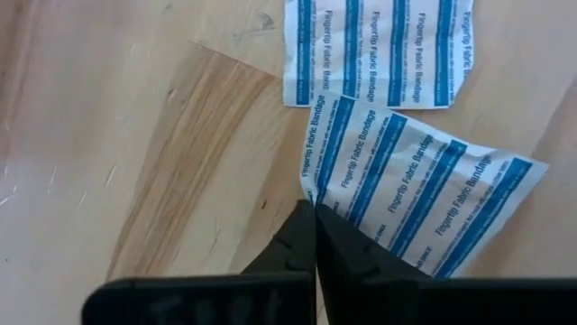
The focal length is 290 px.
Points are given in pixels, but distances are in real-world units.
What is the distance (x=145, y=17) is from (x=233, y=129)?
3.9 cm

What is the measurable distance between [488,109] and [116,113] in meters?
0.108

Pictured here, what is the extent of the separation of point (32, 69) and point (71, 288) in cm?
7.2

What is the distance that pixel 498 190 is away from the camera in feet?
0.284

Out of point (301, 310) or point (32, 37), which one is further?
point (32, 37)

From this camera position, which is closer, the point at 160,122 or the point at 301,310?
the point at 301,310

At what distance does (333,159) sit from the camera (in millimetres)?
90

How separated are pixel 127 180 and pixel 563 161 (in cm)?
13.2

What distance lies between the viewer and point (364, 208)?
93 mm

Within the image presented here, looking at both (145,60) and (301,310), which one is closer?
(301,310)

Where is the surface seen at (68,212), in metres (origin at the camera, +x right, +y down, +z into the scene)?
(-0.072, 0.015, 0.094)

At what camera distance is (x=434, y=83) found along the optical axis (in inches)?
3.14

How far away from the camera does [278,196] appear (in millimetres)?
89

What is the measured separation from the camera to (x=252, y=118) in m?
0.085

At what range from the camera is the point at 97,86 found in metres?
0.084

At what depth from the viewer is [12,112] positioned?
0.285ft

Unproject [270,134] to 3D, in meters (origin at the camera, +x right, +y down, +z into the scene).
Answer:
(-0.006, -0.009, 0.085)

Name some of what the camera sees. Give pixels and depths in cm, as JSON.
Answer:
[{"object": "striped packet", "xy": [315, 193], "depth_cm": 9.2}]
